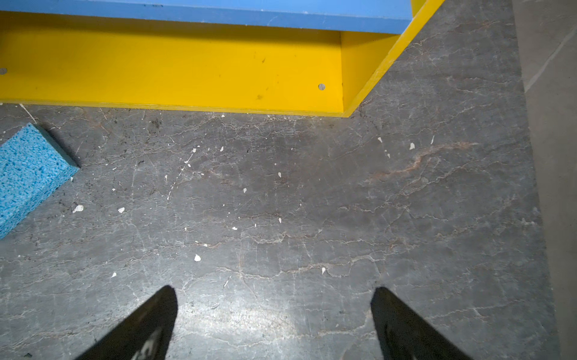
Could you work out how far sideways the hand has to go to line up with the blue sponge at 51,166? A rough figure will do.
Best guess: 27 cm to the left.
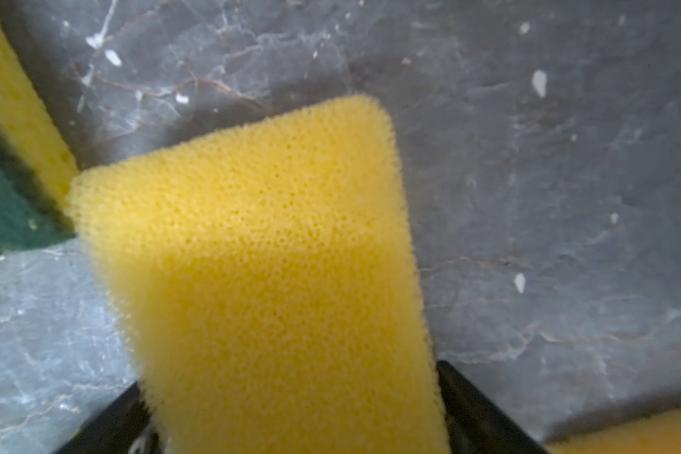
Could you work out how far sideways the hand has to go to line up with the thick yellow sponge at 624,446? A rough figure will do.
Best guess: 11 cm to the right.
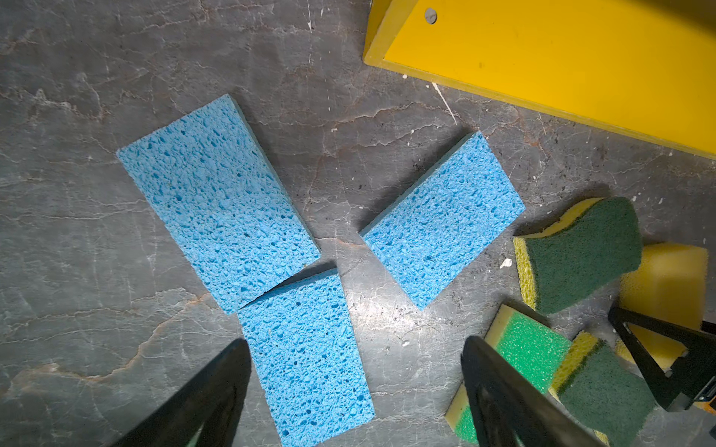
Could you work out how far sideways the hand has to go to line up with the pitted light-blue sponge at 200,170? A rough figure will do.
Best guess: 10 cm to the left.
